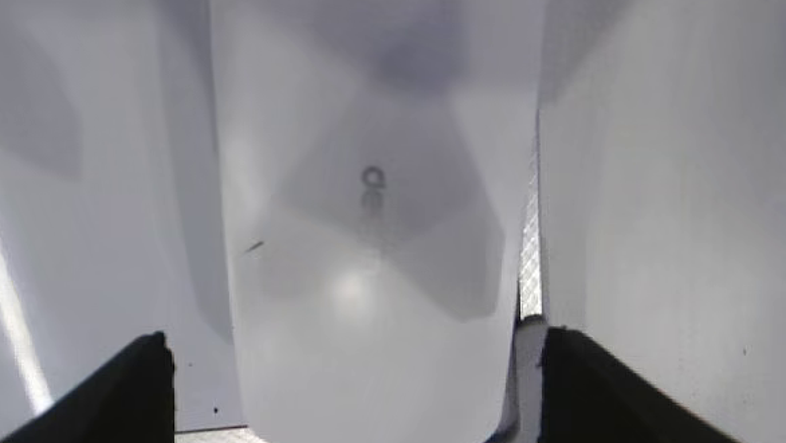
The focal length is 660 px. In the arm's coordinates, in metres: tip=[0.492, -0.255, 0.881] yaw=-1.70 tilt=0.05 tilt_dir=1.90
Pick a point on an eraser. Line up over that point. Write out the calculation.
Eraser: at (370, 234)
Spot straight below the gripper: (355, 307)
Gap right in the image ≈ 0.004 m
Gap up in the image ≈ 0.018 m
Image right, in the arm's axes = (cos(yaw), sin(yaw)) = (cos(-1.70), sin(-1.70)) = (-0.129, -0.992)
Image up, in the arm's axes = (-sin(yaw), cos(yaw)) = (0.992, -0.129)
Move = gap right · image right + gap up · image up = 0.004 · (-0.129, -0.992) + 0.018 · (0.992, -0.129) = (0.017, -0.006) m
New position = tip + move = (0.492, -0.255) + (0.017, -0.006) = (0.509, -0.261) m
Distance to move = √(0.017² + (-0.006)²) = 0.018 m
Lined up already (within 0.02 m)? 0.018 < 0.02, so yes
